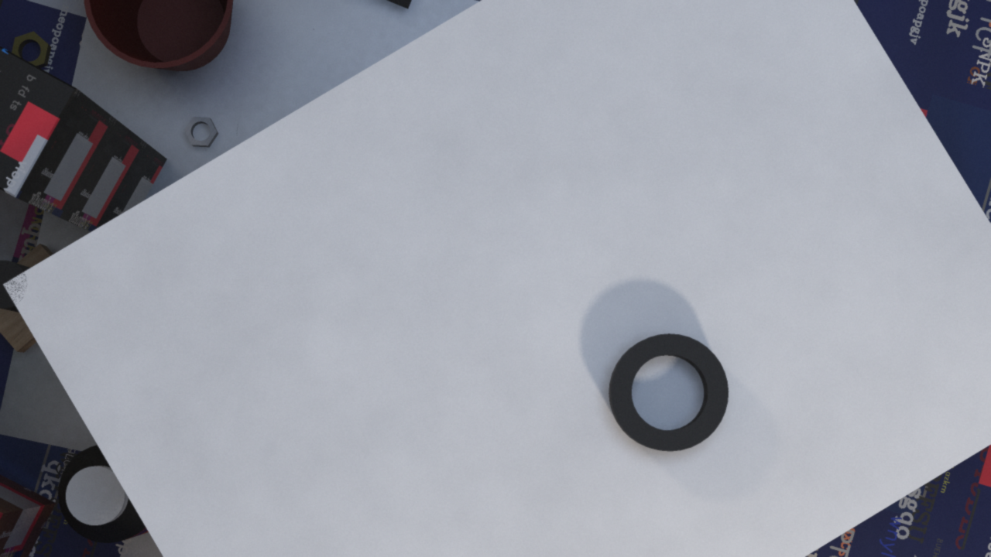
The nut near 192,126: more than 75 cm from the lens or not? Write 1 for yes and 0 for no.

1

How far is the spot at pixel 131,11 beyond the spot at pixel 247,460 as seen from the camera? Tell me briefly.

It's 32.0 cm deeper.

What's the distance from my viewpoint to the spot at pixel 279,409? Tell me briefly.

Estimated at 101.7 cm.

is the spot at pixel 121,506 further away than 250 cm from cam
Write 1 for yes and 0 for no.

0

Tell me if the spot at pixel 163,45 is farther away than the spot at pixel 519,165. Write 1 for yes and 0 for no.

1

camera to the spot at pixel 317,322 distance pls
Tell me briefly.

It's roughly 101.9 cm from the lens.

